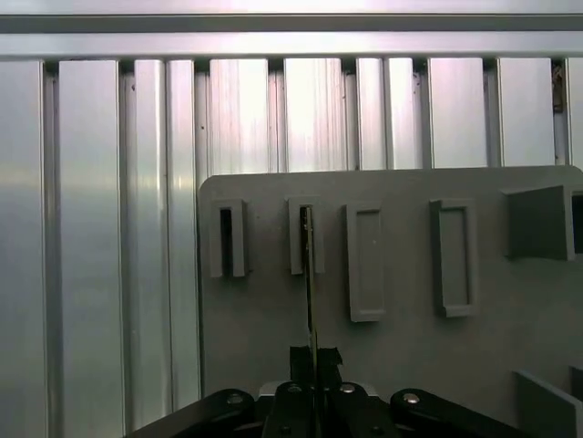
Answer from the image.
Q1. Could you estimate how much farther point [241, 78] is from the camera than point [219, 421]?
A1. about 9.5 centimeters

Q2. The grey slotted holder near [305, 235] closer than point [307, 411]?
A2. no

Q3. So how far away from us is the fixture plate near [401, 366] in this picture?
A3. about 18.5 centimeters

